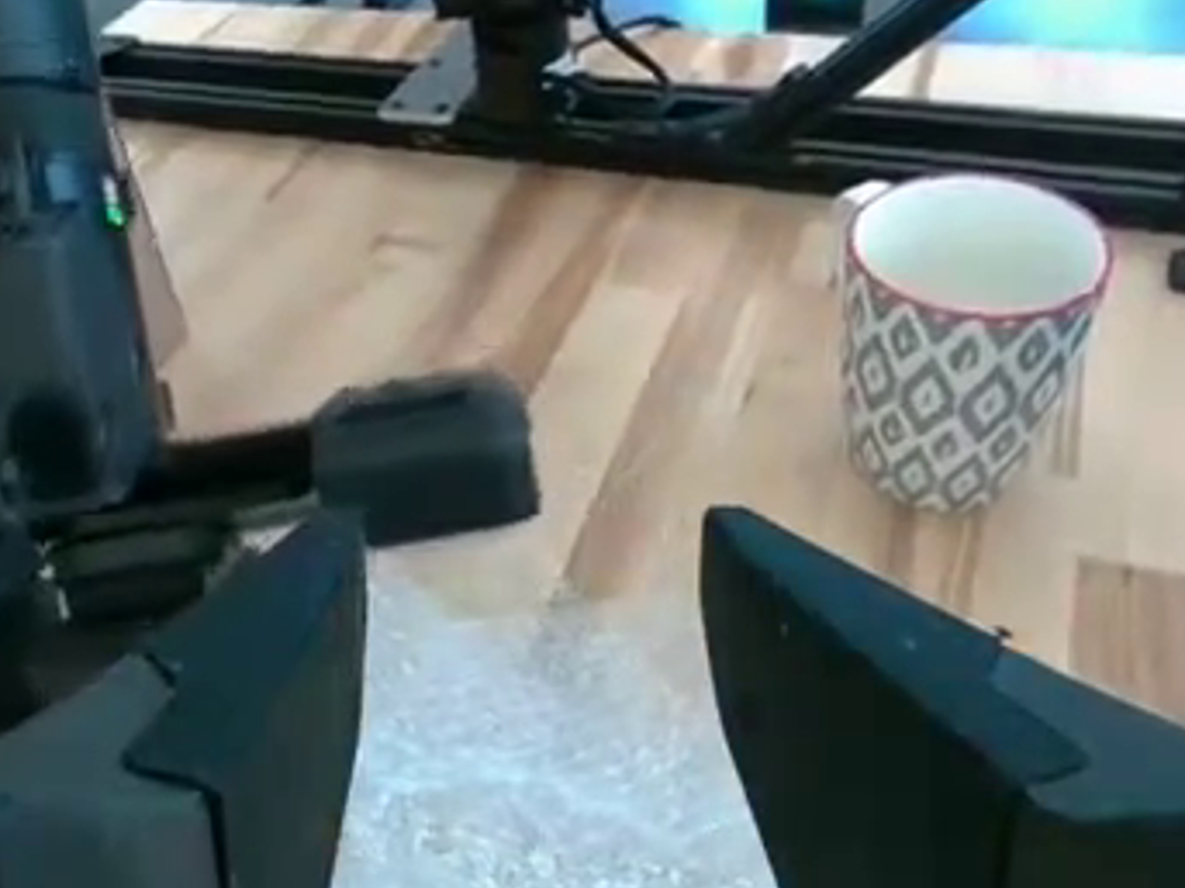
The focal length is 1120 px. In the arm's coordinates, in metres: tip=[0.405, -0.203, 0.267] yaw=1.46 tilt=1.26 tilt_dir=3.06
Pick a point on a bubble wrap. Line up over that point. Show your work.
Bubble wrap: pixel (551, 848)
Where the gripper would land: below the picture
Offset right in the picture ≈ 0.000 m
Offset up in the picture ≈ 0.113 m
Picture right, in the arm's axes = (cos(yaw), sin(yaw)) = (cos(1.46), sin(1.46)) = (0.111, 0.994)
Picture up, in the arm's axes = (-sin(yaw), cos(yaw)) = (-0.994, 0.111)
Move = offset right × picture right + offset up × picture up = 0.000 × (0.111, 0.994) + 0.113 × (-0.994, 0.111) = (-0.112, 0.013) m
New position = tip + move = (0.405, -0.203) + (-0.112, 0.013) = (0.293, -0.190) m
Length of the move = √((-0.112)² + 0.013²) = 0.113 m
Lined up before the move (within 0.02 m)? 0.113 ≥ 0.02, so no
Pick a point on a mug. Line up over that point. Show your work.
Mug: pixel (972, 257)
Where the gripper would land: below the picture
Offset right in the picture ≈ 0.160 m
Offset up in the picture ≈ 0.254 m
Picture right, in the arm's axes = (cos(yaw), sin(yaw)) = (cos(1.46), sin(1.46)) = (0.111, 0.994)
Picture up, in the arm's axes = (-sin(yaw), cos(yaw)) = (-0.994, 0.111)
Move = offset right × picture right + offset up × picture up = 0.160 × (0.111, 0.994) + 0.254 × (-0.994, 0.111) = (-0.235, 0.187) m
New position = tip + move = (0.405, -0.203) + (-0.235, 0.187) = (0.170, -0.016) m
Length of the move = √((-0.235)² + 0.187²) = 0.300 m
Lined up before the move (within 0.02 m)? 0.300 ≥ 0.02, so no
